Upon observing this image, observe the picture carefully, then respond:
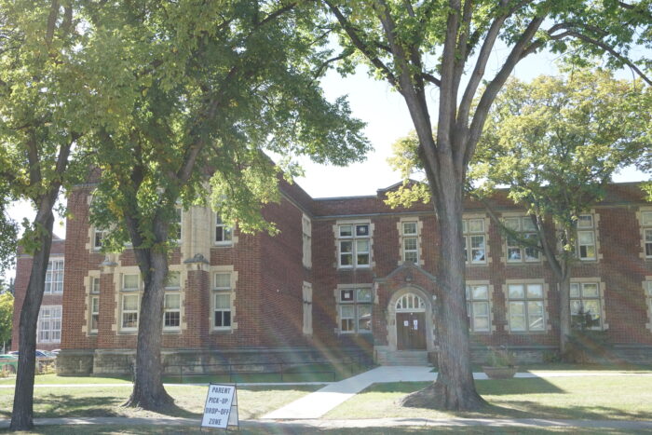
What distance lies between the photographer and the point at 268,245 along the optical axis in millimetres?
27344

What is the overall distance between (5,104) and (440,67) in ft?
32.5

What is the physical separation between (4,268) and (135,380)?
21.1 feet

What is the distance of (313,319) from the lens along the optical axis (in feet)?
113

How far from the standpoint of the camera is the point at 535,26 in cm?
1427

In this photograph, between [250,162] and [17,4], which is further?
[250,162]

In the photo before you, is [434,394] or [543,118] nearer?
[434,394]

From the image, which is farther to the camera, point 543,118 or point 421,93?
point 543,118

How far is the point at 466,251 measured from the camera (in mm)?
33188

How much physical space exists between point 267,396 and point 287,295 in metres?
12.5

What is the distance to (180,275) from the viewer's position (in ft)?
85.6

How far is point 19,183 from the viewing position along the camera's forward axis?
1356cm

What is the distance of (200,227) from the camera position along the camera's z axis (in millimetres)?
25922

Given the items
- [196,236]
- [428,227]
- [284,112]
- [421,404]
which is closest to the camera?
[421,404]

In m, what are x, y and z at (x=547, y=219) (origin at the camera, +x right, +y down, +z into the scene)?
(11.05, 0.09, 32.06)

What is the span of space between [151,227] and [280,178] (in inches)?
596

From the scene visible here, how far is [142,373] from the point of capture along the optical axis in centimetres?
1474

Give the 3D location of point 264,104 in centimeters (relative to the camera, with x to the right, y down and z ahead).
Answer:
(-167, -308, 1756)

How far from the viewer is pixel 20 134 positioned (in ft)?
43.1

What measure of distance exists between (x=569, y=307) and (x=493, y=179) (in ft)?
25.2

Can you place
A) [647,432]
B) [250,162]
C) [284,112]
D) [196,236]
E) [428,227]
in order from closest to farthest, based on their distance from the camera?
[647,432], [284,112], [250,162], [196,236], [428,227]

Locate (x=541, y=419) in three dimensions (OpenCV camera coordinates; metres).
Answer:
(4.14, 3.88, 12.30)

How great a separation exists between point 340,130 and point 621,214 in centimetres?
2045
